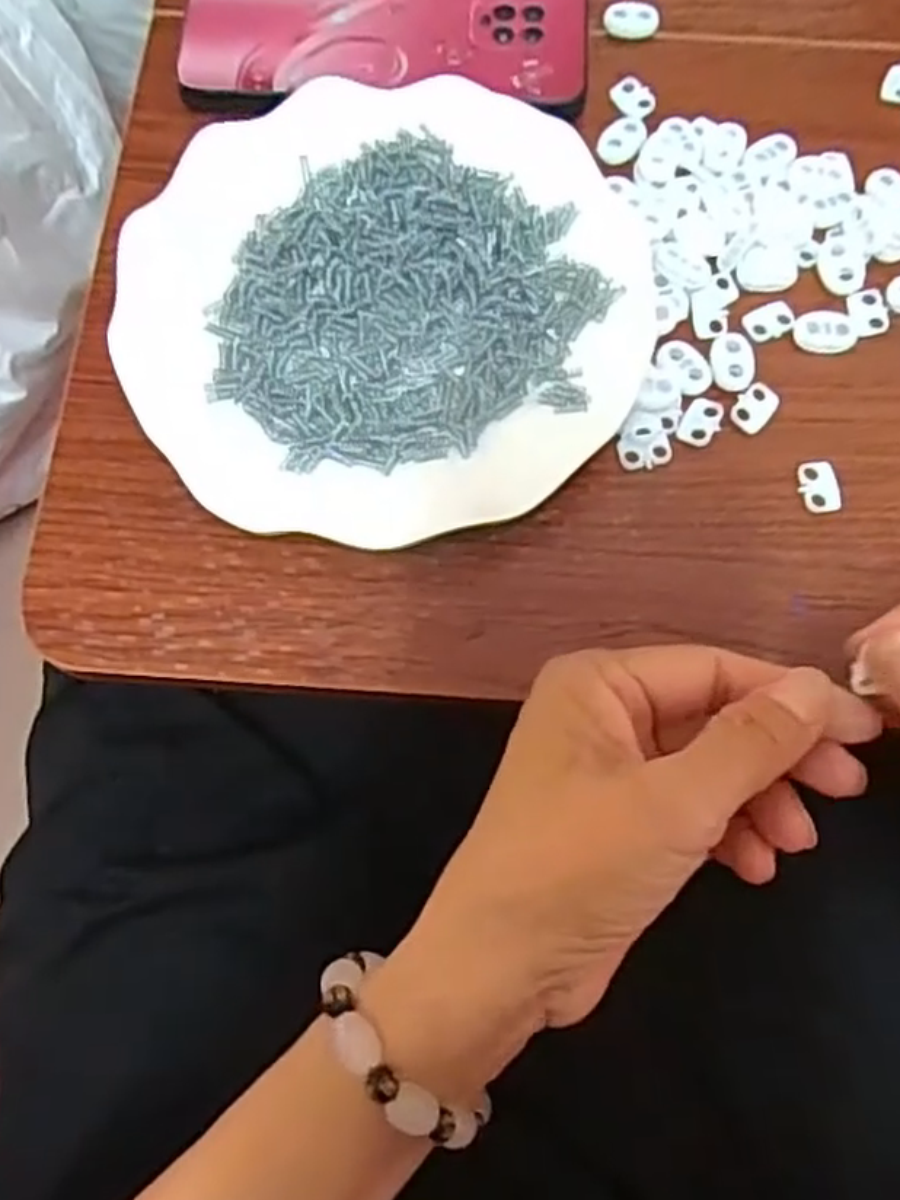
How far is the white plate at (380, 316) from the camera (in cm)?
34.2
